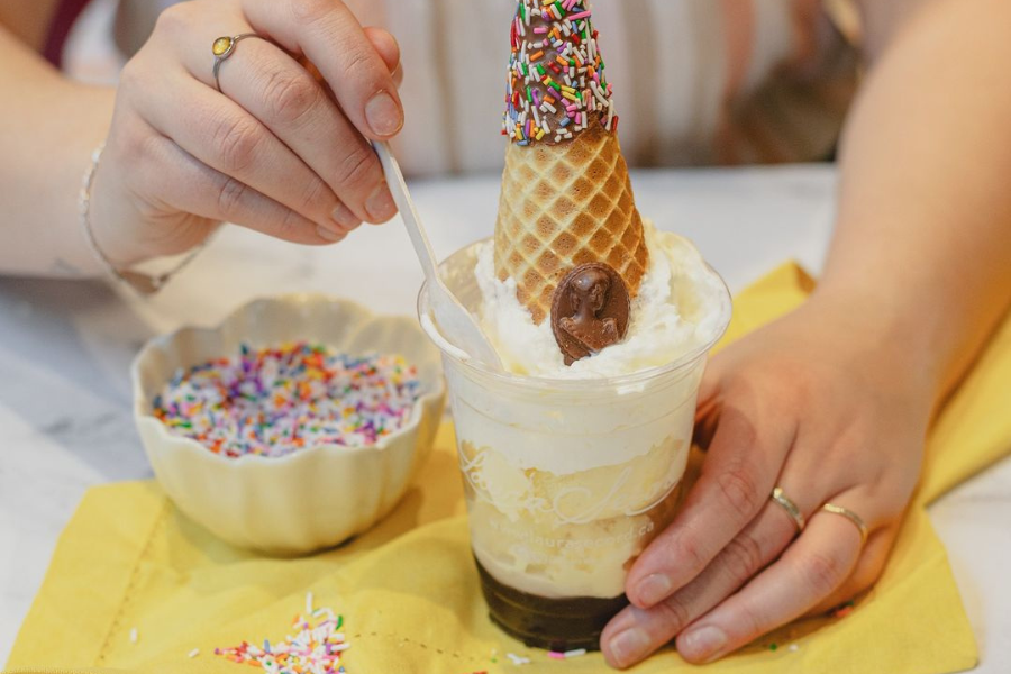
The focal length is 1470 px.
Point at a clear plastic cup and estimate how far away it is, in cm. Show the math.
Position in the image: (563, 479)
Edge pixels: (479, 243), (576, 647)
Apparent span = sqrt((576 - 479)^2 + (647 - 243)^2) = 415 px
Real span ≈ 12.1 cm
Depth = focal length * real span / apparent span = 1470 * 12.1 / 415 = 42.9 cm
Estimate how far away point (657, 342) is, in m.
0.413
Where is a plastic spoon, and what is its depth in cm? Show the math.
Position in the image: (437, 288)
Edge pixels: (374, 144), (498, 369)
Apparent span = sqrt((498 - 374)^2 + (369 - 144)^2) = 257 px
Real span ≈ 7.3 cm
Depth = focal length * real span / apparent span = 1470 * 7.3 / 257 = 41.8 cm
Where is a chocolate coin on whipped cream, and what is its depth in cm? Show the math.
Position in the image: (590, 310)
Edge pixels: (571, 364), (604, 264)
Apparent span = sqrt((604 - 571)^2 + (364 - 264)^2) = 105 px
Real span ≈ 2.9 cm
Depth = focal length * real span / apparent span = 1470 * 2.9 / 105 = 40.6 cm
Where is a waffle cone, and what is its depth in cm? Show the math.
Position in the image: (566, 216)
Edge pixels: (530, 312), (602, 126)
Apparent span = sqrt((602 - 530)^2 + (312 - 126)^2) = 199 px
Real span ≈ 5.7 cm
Depth = focal length * real span / apparent span = 1470 * 5.7 / 199 = 42.1 cm
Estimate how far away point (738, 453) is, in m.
0.455
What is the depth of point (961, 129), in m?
0.587
